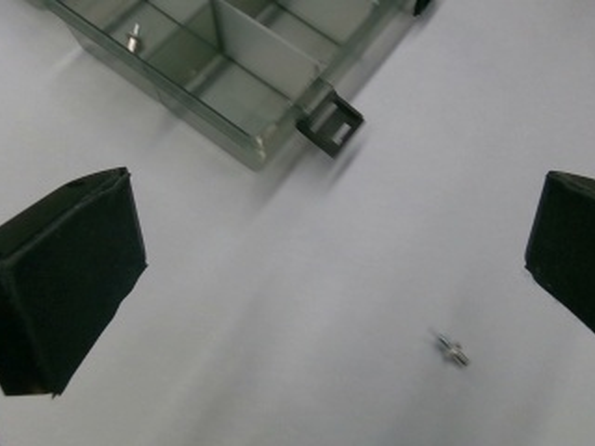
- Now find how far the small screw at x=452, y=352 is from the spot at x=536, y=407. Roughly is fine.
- 5 centimeters
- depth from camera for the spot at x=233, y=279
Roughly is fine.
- 19 centimeters
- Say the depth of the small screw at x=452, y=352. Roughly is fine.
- 19 centimeters
